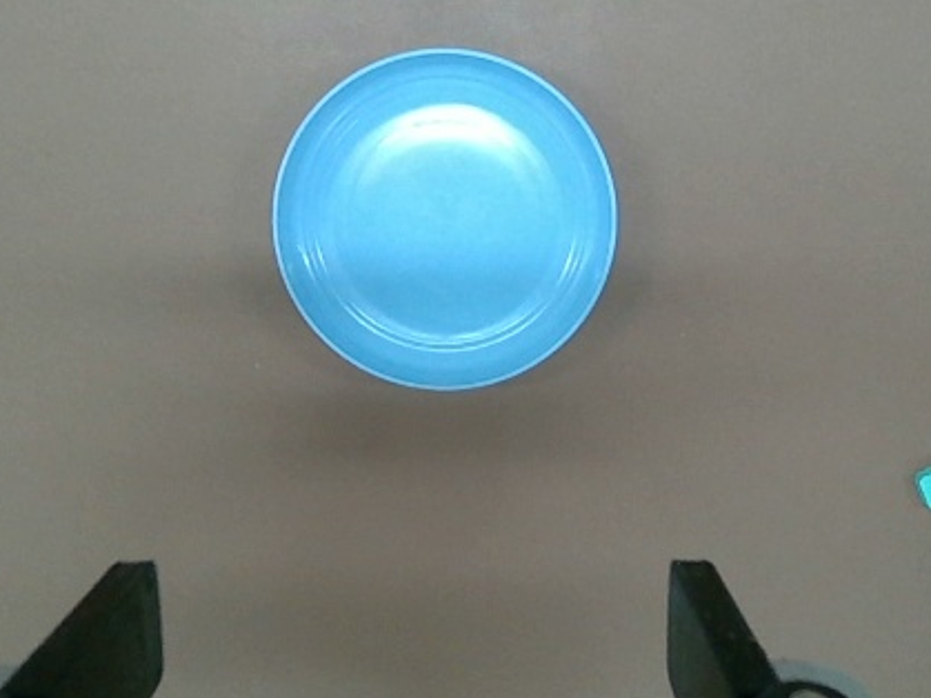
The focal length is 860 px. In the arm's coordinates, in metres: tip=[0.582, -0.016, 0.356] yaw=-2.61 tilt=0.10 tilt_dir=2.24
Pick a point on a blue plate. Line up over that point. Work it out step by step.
Blue plate: pixel (447, 205)
Spot straight below the gripper: (445, 247)
Offset right in the picture ≈ 0.003 m
Offset up in the picture ≈ 0.024 m
Picture right, in the arm's axes = (cos(yaw), sin(yaw)) = (cos(-2.61), sin(-2.61)) = (-0.862, -0.507)
Picture up, in the arm's axes = (-sin(yaw), cos(yaw)) = (0.507, -0.862)
Move = offset right × picture right + offset up × picture up = 0.003 × (-0.862, -0.507) + 0.024 × (0.507, -0.862) = (0.010, -0.022) m
Target = tip + move = (0.582, -0.016) + (0.010, -0.022) = (0.592, -0.038) m
Length of the move = √(0.010² + (-0.022)²) = 0.024 m
Lined up already (within 0.02 m)? 0.024 ≥ 0.02, so no
